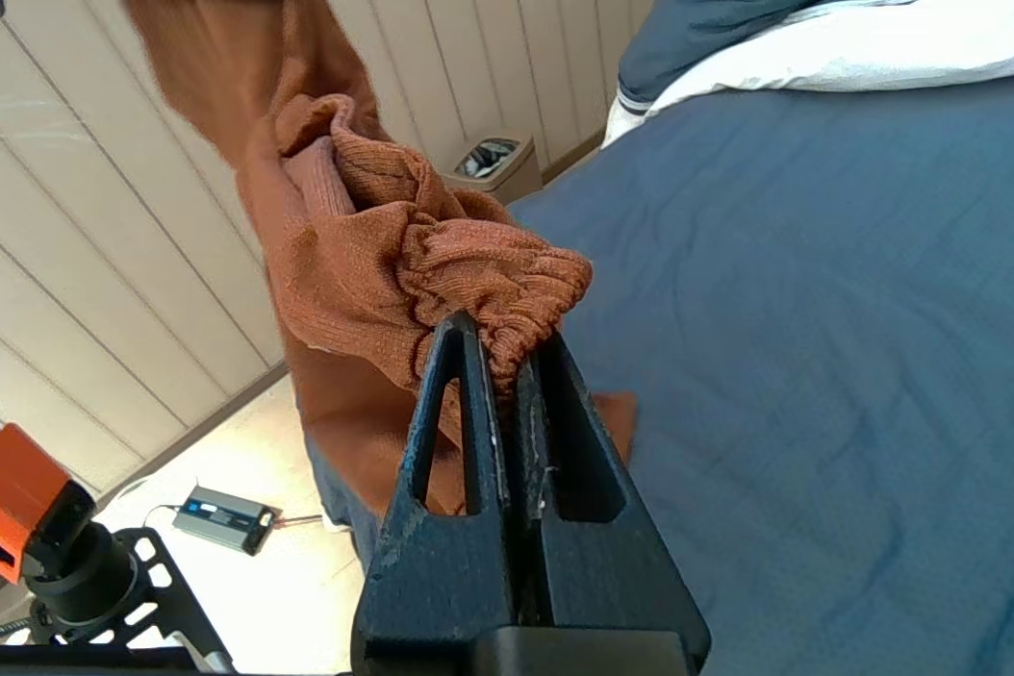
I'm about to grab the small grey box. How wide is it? Around 0.11 m
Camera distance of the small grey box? Around 1.39 m
